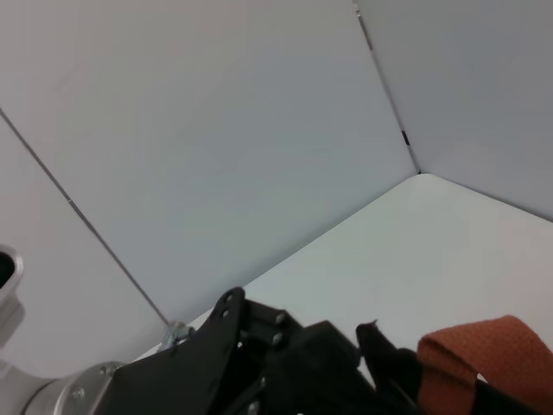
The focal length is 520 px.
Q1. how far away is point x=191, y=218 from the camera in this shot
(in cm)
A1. 64.0 cm

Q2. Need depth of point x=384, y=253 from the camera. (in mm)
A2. 606 mm

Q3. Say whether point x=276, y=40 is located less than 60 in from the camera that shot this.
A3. Yes

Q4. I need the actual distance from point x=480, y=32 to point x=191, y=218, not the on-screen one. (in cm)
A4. 37.4 cm

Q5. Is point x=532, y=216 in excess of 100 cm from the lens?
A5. No

